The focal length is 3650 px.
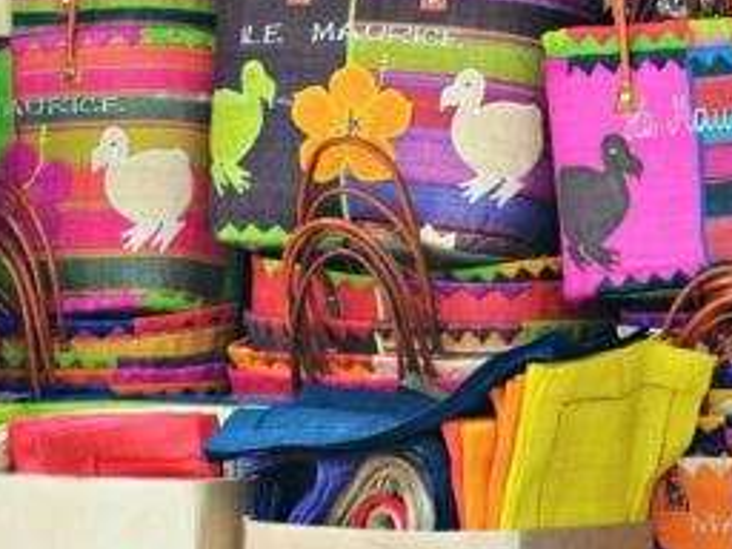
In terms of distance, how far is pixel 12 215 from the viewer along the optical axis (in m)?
6.26

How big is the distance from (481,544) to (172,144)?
4.28 feet

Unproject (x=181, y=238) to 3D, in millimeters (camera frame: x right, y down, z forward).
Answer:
(-318, -62, 6284)

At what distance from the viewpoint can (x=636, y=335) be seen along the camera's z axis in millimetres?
5728

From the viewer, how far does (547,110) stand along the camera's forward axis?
19.2 feet

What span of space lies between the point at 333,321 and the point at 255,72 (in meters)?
0.44

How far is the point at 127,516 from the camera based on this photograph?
18.3 ft

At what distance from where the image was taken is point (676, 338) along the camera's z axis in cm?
566

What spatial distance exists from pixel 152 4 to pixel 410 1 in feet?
1.94

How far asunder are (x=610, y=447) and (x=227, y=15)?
1.11 meters

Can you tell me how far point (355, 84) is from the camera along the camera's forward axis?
5911mm

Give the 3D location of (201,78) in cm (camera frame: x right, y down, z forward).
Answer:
(-28, -34, 628)

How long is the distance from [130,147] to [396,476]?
42.8 inches

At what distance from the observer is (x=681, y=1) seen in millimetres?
5878

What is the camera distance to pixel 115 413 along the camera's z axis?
5794 mm

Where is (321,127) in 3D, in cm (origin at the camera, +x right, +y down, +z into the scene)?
(-7, -24, 593)

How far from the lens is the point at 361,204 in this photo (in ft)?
19.3

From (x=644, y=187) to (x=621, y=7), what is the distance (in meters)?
0.28
